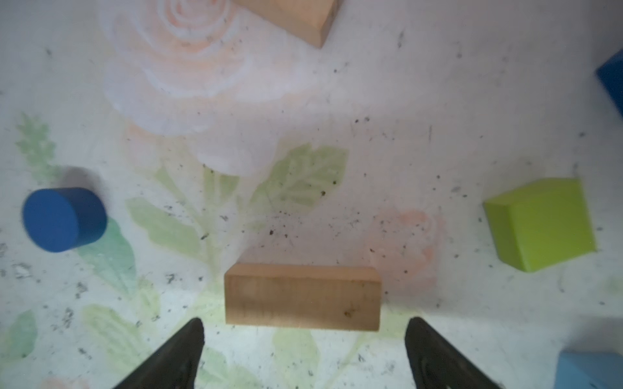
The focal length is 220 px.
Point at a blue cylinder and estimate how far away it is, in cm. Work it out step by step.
Pixel: (63, 214)
Edge pixels: (63, 188), (66, 249)
Size in the image = √((66 - 63)² + (249 - 188)²) = 61 px
Actual size ≈ 2.9 cm
Depth = focal length × actual size / size in the image = 220 × 2.9 / 61 = 10.5 cm
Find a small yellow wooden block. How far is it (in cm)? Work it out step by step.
Pixel: (329, 297)
Edge pixels: (225, 294), (381, 299)
Size in the image = √((381 - 225)² + (299 - 294)²) = 156 px
Actual size ≈ 7.3 cm
Depth = focal length × actual size / size in the image = 220 × 7.3 / 156 = 10.3 cm
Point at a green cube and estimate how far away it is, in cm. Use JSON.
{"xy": [539, 220], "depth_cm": 9.2}
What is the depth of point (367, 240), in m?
0.112
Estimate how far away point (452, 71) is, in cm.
10.0
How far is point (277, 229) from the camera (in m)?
0.114
